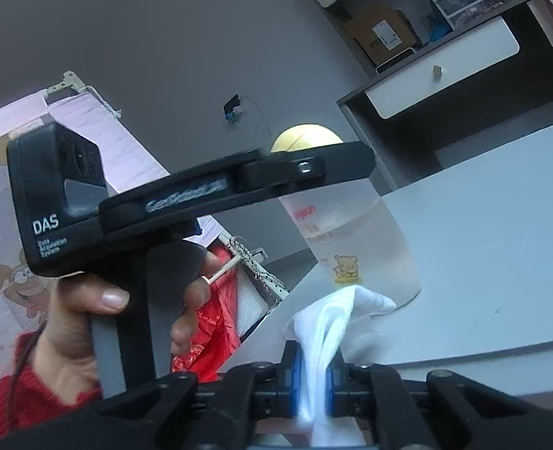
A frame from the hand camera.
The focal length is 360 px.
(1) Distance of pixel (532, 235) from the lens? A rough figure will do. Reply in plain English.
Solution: Roughly 0.2 m from the viewpoint.
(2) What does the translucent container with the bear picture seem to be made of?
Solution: Plastic
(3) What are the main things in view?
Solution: Hand-held device, hand, translucent container, white tissue, table, drawer, cardboard box
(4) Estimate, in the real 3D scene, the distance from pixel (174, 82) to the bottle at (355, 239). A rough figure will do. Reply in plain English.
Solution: Roughly 2.6 m in a straight line.
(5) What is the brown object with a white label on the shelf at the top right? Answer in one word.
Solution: Box
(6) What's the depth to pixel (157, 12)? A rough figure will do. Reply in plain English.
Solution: About 2.2 m.
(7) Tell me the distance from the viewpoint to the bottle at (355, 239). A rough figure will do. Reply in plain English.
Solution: 0.2 m or so.
